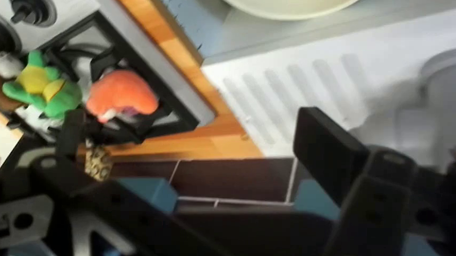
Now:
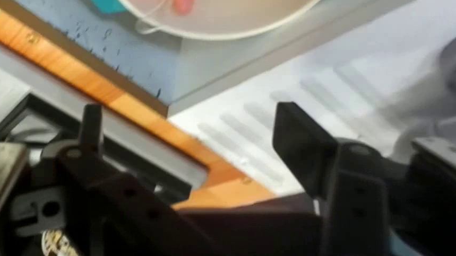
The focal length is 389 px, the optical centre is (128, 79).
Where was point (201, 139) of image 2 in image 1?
[222, 91]
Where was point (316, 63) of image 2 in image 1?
[329, 50]
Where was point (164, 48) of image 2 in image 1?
[213, 14]
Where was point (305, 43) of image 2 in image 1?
[326, 33]
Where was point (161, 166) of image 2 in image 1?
[183, 102]
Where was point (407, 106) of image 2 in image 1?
[387, 103]
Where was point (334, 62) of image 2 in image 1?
[343, 52]
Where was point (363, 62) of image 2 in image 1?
[364, 58]
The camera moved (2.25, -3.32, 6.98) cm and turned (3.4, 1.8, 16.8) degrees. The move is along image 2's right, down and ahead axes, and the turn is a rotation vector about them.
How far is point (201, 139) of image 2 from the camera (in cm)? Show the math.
Match in image 1: (222, 91)
Lens distortion: small
With the camera's turn undone = (222, 91) rotated by (-3.4, -1.8, -16.8) degrees = (212, 88)
Shift in y = 88 - 139 = -51 px
Pixels from centre = 88 - 79 = 9 px
Depth = (focal length * move down - pixels from centre * move ahead) / shift = (389 * (-3.32) - 9 * 6.98) / (-51) = (-1291.48 - 62.82) / (-51) = -1354.3 / (-51) = 26.6 cm
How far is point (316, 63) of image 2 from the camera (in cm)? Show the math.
Match in image 1: (329, 50)
Lens distortion: small
With the camera's turn undone = (329, 50) rotated by (-3.4, -1.8, -16.8) degrees = (299, 19)
Shift in y = 19 - 63 = -44 px
Pixels from centre = 19 - 79 = -60 px
Depth = (focal length * move down - pixels from centre * move ahead) / shift = (389 * (-3.32) - (-60) * 6.98) / (-44) = (-1291.48 - (-418.8)) / (-44) = -872.68 / (-44) = 19.8 cm
